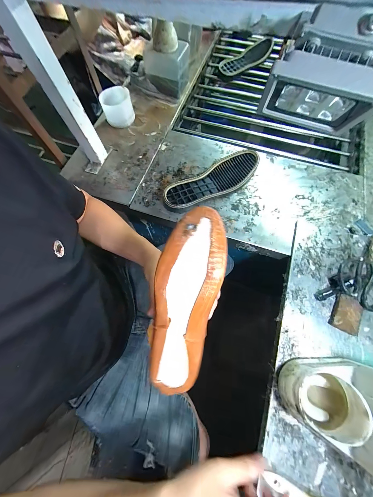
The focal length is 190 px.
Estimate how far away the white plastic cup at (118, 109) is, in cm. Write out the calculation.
Endpoints: (111, 86), (122, 128)
Real size ≈ 13.0 cm
Apparent size = √((122 - 111)² + (128 - 86)²) = 43 px
Distance = focal length · real size / apparent size = 190 · 13.0 / 43 = 57.4 cm
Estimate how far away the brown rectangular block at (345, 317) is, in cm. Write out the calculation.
Endpoints: (352, 297), (341, 331)
Real size ≈ 7.4 cm
Apparent size = √((352 - 341)² + (331 - 297)²) = 36 px
Distance = focal length · real size / apparent size = 190 · 7.4 / 36 = 39.1 cm
